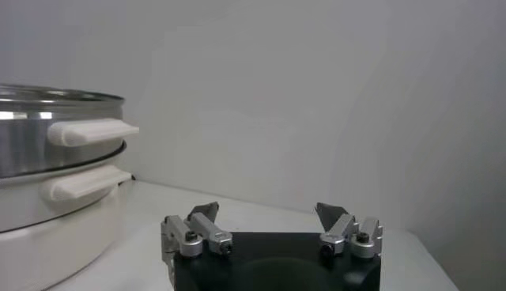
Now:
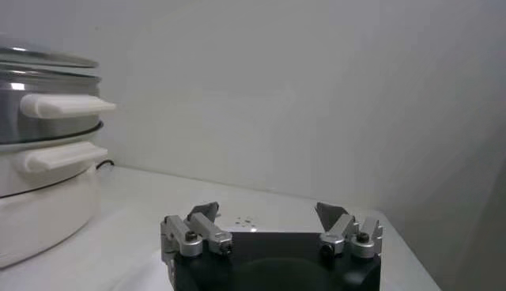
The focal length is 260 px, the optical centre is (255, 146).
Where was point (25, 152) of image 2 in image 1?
[51, 180]
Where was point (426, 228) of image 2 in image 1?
[465, 253]
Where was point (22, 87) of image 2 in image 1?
[50, 116]
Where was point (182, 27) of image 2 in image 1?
[204, 42]
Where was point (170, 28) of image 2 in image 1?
[192, 44]
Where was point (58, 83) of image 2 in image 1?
[83, 109]
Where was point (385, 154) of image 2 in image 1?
[418, 172]
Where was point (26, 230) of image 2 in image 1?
[51, 258]
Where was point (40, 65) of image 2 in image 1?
[67, 92]
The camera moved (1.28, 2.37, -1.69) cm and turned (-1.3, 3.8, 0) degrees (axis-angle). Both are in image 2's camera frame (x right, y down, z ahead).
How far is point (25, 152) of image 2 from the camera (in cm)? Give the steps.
Same point in image 1: (51, 180)
Lens distortion: small
With the camera's turn undone = (51, 180) rotated by (1.3, -3.8, 0) degrees = (22, 176)
Parallax in y = 176 − 152 = 24 px
Pixels from centre = 176 − 146 = 30 px
Depth = (focal length × move down − pixels from centre × move ahead) / parallax = (260 × 2.37 − 30 × (-1.69)) / 24 = (616.2 − (-50.7)) / 24 = 666.9 / 24 = 27.8 cm
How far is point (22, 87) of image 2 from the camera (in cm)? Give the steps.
Same point in image 1: (50, 116)
Lens distortion: small
With the camera's turn undone = (50, 116) rotated by (1.3, -3.8, 0) degrees = (20, 108)
Parallax in y = 108 − 87 = 21 px
Pixels from centre = 108 − 146 = -38 px
Depth = (focal length × move down − pixels from centre × move ahead) / parallax = (260 × 2.37 − (-38) × (-1.69)) / 21 = (616.2 − 64.22) / 21 = 551.98 / 21 = 26.3 cm
